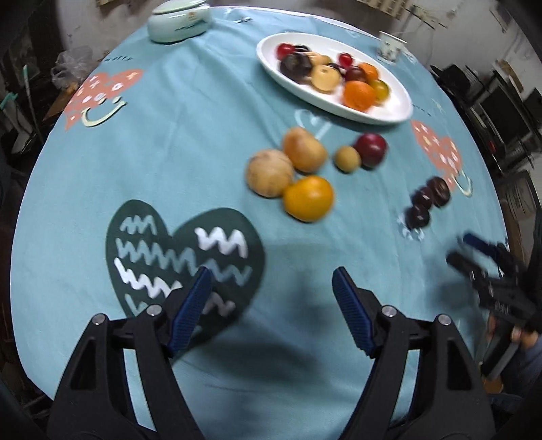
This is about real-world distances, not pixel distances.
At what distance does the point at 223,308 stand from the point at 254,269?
0.039 metres

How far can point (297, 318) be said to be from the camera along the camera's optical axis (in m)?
0.148

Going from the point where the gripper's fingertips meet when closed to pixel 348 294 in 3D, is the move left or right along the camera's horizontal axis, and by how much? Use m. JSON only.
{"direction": "right", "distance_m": 0.037}

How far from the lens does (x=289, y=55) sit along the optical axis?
0.709 feet

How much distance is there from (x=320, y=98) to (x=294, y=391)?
0.920ft

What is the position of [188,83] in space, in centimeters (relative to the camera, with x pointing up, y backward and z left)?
(17.2, -21.8, 10.8)

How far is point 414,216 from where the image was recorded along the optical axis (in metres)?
0.182

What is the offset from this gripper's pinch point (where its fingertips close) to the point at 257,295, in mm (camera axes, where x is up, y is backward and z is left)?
(-26, -19, 10)

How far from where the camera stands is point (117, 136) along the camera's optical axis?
175mm

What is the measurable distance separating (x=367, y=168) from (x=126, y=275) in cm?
26.2

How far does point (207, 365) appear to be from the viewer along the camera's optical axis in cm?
12.4

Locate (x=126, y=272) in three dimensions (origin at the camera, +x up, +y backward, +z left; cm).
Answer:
(-4.8, -13.6, 11.9)

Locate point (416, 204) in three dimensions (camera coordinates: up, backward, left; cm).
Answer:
(1.3, -20.3, -17.3)

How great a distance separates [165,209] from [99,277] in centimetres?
9.0

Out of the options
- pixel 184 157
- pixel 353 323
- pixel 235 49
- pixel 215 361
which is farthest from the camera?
pixel 235 49

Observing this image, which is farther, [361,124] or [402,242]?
[361,124]

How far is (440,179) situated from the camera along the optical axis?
21.5 centimetres

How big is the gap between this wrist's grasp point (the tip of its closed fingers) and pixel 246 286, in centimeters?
3.3

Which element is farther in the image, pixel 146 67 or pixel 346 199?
pixel 146 67

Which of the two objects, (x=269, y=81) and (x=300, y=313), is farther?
(x=269, y=81)

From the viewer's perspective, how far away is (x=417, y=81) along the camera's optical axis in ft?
1.168

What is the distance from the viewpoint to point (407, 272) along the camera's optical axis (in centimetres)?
17.7

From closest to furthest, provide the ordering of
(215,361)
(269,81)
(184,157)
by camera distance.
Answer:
(215,361)
(184,157)
(269,81)

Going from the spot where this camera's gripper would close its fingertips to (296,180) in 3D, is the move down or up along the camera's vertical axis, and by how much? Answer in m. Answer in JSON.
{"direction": "up", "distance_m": 0.067}

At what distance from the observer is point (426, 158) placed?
0.246 metres

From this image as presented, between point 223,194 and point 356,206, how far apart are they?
0.418ft

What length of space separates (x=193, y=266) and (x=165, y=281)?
2.6 centimetres
